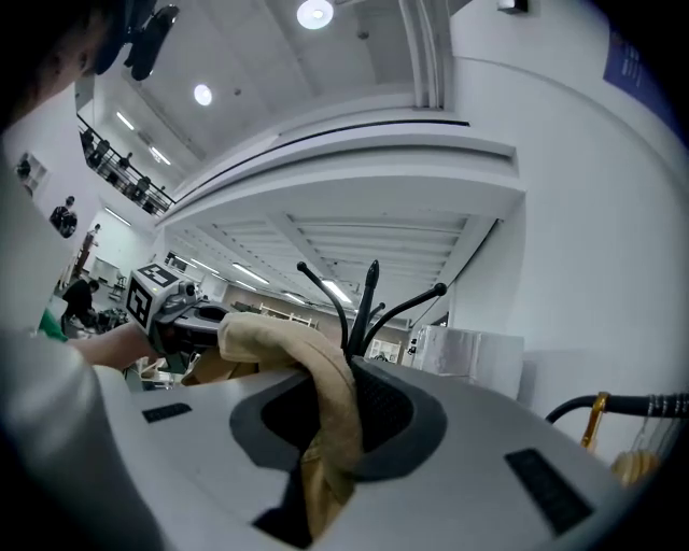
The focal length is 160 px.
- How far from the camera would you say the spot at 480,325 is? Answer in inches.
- 34.9 in
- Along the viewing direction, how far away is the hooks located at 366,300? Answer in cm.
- 35.5 cm
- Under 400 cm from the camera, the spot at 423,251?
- Yes
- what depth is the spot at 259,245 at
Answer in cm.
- 292.1 cm
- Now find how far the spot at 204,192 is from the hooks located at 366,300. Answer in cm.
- 262.2 cm
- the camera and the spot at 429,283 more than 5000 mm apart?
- No
